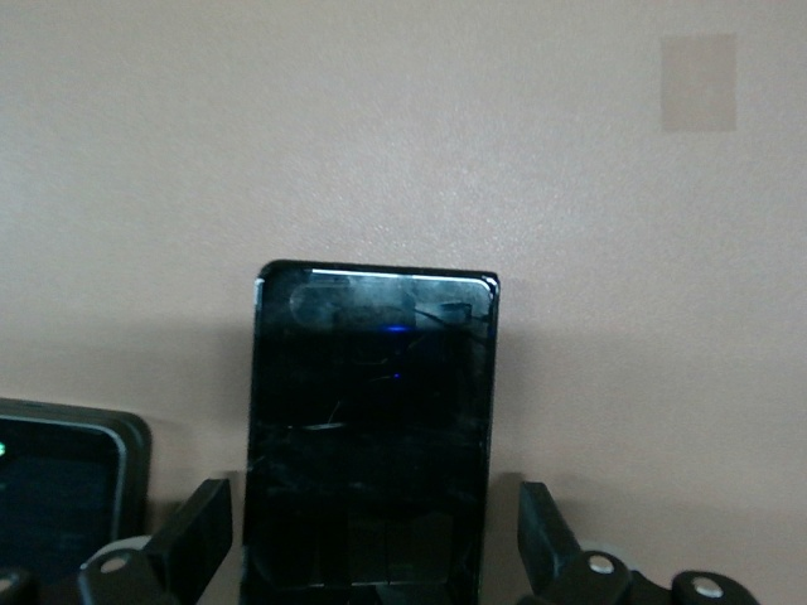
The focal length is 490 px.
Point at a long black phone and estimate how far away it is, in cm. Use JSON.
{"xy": [371, 409], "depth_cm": 13.6}
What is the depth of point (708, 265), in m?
0.152
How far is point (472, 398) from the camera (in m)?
0.137
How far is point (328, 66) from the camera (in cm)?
14.9
